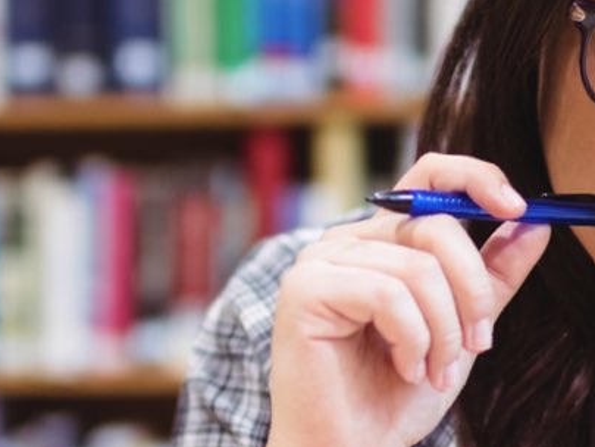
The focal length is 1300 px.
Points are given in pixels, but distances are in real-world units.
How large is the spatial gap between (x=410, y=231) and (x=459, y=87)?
22cm

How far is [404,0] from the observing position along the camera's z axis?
178 centimetres

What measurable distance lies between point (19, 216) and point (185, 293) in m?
0.26

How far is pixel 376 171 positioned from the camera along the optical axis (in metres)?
2.00

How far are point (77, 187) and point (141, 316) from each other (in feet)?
0.69

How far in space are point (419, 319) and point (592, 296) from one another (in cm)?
25

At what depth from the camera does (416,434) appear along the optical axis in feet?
2.32

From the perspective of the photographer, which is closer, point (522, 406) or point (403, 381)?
point (403, 381)

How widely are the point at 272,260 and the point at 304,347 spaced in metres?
0.29

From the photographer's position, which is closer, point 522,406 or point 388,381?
point 388,381

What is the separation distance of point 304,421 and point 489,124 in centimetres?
25

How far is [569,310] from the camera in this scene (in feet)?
2.75

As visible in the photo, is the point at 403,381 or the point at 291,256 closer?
the point at 403,381

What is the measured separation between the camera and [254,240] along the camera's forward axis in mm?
1851

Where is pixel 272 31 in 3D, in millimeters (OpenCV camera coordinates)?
(-33, -263, 1797)

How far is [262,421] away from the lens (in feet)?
2.80

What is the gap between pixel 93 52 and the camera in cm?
184

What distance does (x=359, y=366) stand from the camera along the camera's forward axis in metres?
0.68

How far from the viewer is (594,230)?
779 millimetres

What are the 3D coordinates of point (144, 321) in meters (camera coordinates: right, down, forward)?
(-0.22, 0.14, 1.88)

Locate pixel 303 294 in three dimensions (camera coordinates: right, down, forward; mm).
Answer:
(3, 35, 643)
